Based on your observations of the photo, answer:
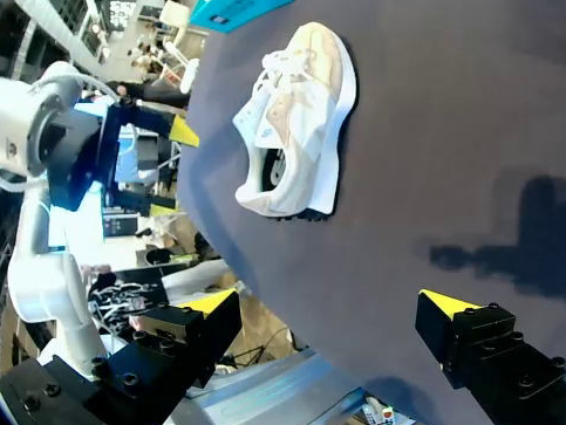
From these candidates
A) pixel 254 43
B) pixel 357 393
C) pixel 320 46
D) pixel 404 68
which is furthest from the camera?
pixel 357 393

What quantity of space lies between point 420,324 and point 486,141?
19.7 centimetres

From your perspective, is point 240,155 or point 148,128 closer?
point 148,128

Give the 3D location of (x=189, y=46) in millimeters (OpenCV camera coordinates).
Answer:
(-1900, -2986, 3578)

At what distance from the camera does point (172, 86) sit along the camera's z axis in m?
2.725

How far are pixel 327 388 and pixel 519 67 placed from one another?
0.823m

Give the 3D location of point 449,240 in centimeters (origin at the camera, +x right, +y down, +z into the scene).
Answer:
(17.0, 3.1, 21.2)

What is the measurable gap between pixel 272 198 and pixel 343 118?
137 millimetres

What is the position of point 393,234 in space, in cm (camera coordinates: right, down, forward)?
(12.7, 2.7, 26.5)

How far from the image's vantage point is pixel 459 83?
184 mm

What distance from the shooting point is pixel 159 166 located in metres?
2.598

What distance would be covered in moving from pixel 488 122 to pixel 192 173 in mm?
827

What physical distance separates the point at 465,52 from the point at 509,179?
0.150 meters

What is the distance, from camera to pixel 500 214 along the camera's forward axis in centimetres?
16.6

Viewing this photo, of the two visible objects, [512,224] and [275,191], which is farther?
[275,191]

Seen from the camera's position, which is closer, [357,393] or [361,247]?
[361,247]

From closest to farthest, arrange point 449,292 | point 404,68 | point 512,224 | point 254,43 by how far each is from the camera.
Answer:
point 512,224, point 449,292, point 404,68, point 254,43

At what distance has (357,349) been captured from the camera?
313mm

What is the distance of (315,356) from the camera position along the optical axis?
0.688 meters

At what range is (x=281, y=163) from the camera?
12.79 inches

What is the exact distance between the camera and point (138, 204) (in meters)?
0.270

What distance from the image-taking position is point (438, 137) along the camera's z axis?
0.699ft

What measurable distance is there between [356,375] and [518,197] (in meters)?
0.338
